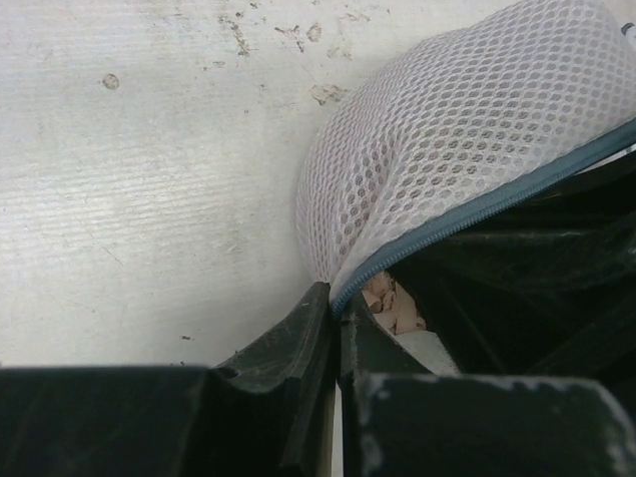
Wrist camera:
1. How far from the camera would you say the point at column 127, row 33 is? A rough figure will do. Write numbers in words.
one hundred ninety-nine millimetres
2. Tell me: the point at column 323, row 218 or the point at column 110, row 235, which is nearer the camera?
the point at column 323, row 218
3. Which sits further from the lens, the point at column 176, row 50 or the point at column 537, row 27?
the point at column 176, row 50
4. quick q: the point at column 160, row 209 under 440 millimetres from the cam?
yes
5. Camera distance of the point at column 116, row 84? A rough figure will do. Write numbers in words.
one hundred ninety-six millimetres
